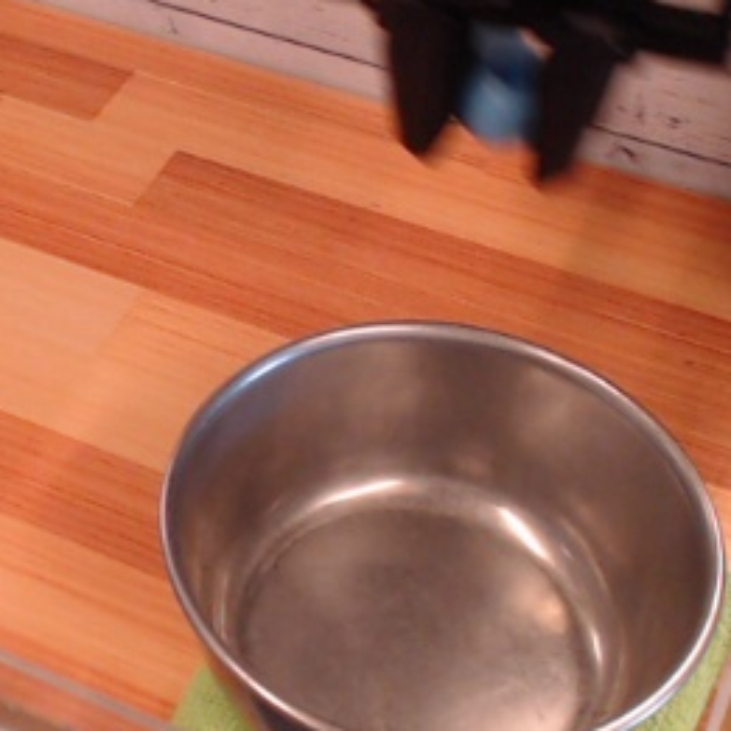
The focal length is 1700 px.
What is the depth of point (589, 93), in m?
0.396
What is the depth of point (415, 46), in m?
0.407
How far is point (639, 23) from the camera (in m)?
0.389
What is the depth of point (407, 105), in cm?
42.1
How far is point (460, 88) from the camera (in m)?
0.439
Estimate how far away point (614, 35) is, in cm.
38.2
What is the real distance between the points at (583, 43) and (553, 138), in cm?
3.0
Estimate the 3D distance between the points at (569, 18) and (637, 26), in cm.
1.6
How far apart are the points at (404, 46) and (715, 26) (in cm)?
7.1
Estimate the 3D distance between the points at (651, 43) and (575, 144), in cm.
3.0
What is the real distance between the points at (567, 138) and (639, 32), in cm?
3.1
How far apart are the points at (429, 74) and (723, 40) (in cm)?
6.8
